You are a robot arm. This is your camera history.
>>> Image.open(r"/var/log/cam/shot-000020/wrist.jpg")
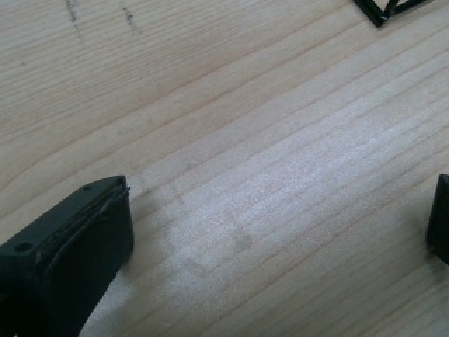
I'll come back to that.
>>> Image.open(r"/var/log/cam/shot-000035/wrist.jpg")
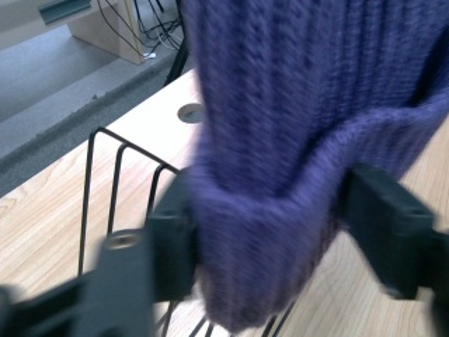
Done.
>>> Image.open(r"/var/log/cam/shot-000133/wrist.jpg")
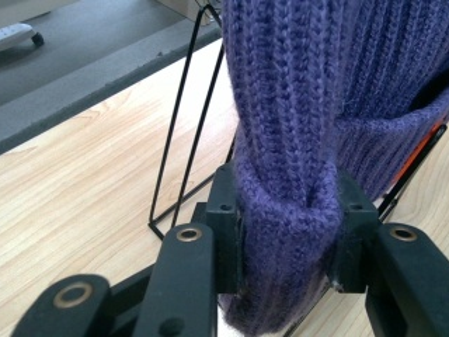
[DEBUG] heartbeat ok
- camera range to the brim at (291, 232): 7.0 centimeters.
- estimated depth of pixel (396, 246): 6.4 centimeters.
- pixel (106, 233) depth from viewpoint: 29.8 centimeters.
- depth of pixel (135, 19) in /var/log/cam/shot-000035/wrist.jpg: 151.4 centimeters.
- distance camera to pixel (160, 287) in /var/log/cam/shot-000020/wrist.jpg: 9.7 centimeters.
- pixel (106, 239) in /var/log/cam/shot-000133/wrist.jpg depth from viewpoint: 29.5 centimeters.
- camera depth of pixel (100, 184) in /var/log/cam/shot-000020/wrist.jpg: 8.1 centimeters.
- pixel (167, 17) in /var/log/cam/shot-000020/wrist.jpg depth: 13.0 centimeters.
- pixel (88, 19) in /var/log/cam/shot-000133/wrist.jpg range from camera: 172.6 centimeters.
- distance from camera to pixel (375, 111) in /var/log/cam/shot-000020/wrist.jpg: 10.9 centimeters.
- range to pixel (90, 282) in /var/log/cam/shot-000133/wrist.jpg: 6.2 centimeters.
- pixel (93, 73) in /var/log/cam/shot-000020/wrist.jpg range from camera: 12.4 centimeters.
